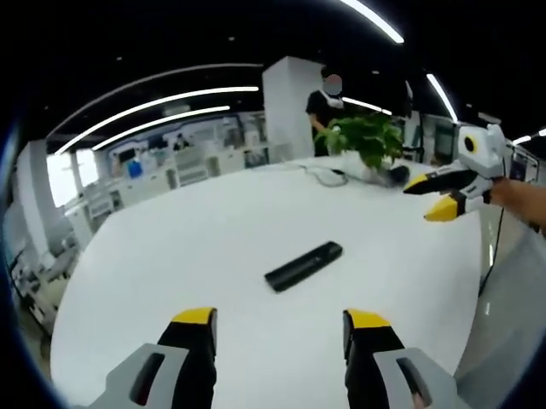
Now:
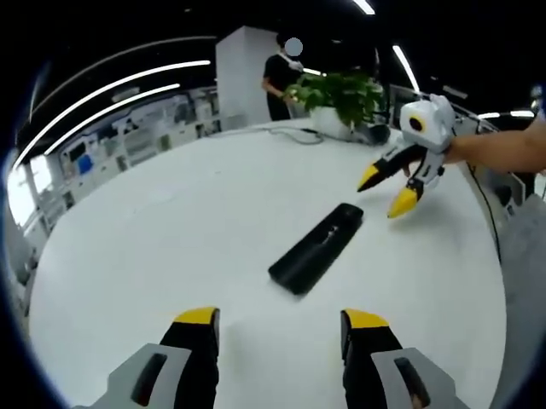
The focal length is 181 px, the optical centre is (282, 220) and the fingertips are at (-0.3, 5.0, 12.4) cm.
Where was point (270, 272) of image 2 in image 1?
[265, 277]
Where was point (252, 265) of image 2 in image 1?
[253, 275]
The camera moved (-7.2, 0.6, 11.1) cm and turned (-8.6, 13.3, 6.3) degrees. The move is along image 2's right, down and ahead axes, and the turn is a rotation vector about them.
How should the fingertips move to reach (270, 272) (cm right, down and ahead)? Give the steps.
In image 1: (265, 277)
Lens distortion: small
With the camera's turn undone = (265, 277) rotated by (8.6, -13.3, -6.3) degrees = (227, 254)
Parallax in x = 227 − 270 = -43 px
Pixels from centre = 227 − 282 = -55 px
Depth = (focal length × move right − pixels from centre × move ahead) ÷ parallax = (181 × (-7.2) − (-55) × 11.1) ÷ (-43) = (-1303.2 − (-610.5)) ÷ (-43) = -692.7 ÷ (-43) = 16.1 cm
Right of the camera ≈ -1.2 cm
Down from the camera ≈ 4.7 cm
From the fingertips = (right, down, depth) − fingertips = (-1.2, 4.7, 16.1) − (-0.3, 5.0, 12.4) = (-0.9, -0.3, 3.7) cm
Between the fingers? no
